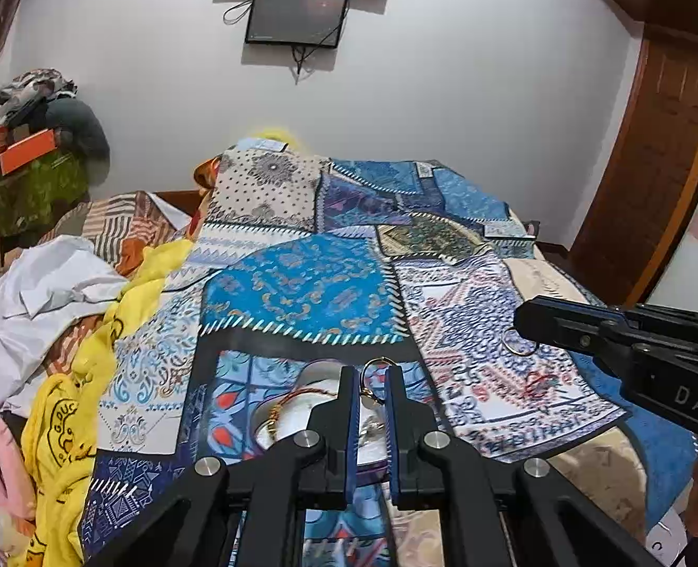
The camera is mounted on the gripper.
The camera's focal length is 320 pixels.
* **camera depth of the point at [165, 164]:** 132 cm
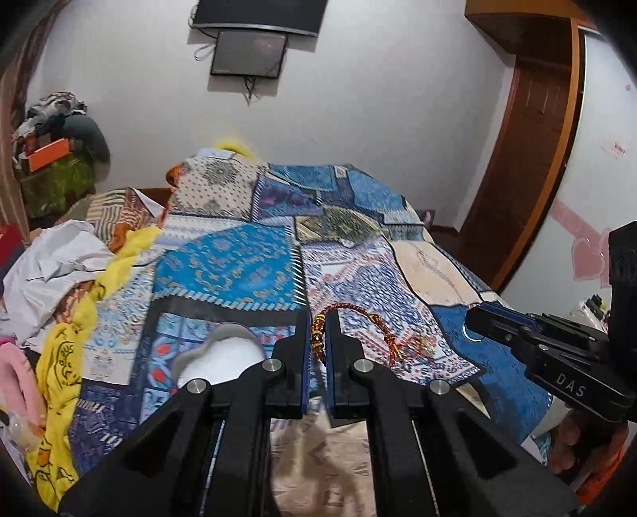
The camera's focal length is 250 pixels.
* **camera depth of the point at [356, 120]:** 140 cm
